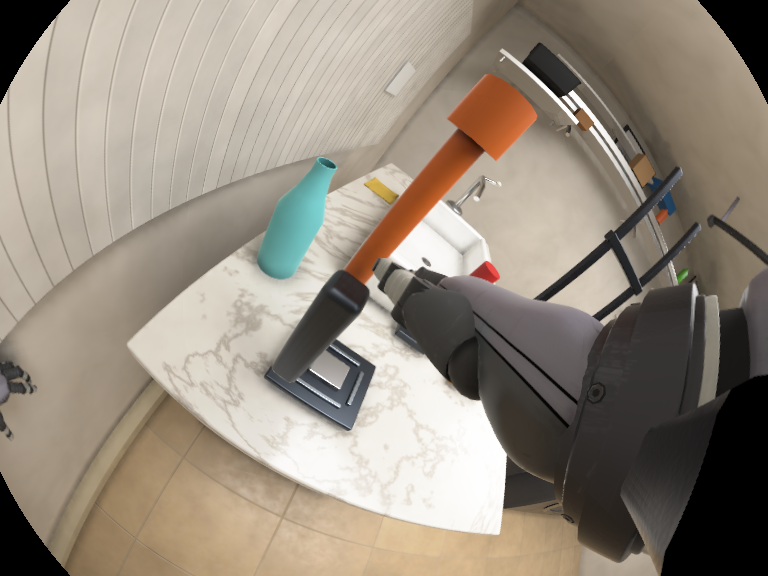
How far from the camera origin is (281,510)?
765 mm

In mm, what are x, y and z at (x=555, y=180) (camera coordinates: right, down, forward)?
(1568, -983, 1838)

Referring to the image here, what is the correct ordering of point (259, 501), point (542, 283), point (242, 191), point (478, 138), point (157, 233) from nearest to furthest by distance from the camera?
point (478, 138) < point (157, 233) < point (242, 191) < point (259, 501) < point (542, 283)

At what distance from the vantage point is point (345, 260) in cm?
63.4

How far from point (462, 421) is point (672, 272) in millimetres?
2830

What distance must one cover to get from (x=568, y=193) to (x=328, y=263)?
2391 mm

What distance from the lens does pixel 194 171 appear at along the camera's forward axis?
1.306ft

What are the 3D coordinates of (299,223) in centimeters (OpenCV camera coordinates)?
(-13.6, -10.4, 38.8)

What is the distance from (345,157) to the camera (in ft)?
4.46

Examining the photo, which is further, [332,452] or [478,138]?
[332,452]

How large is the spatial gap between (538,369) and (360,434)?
0.41 m

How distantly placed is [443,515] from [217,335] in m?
0.52

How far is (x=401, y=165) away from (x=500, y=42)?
1.54 m

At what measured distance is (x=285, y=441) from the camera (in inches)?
12.05

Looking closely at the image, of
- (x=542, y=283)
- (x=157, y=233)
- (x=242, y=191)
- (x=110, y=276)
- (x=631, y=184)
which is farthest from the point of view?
(x=542, y=283)

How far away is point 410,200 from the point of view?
200 millimetres

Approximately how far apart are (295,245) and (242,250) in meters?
0.14

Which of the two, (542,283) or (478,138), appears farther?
(542,283)

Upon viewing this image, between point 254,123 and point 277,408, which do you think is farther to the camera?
point 254,123

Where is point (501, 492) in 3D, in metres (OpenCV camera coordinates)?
(0.287, 0.500, 0.440)

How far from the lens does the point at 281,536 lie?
0.67 meters

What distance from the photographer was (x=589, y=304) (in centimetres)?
236.1

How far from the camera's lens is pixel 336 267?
23.57 inches
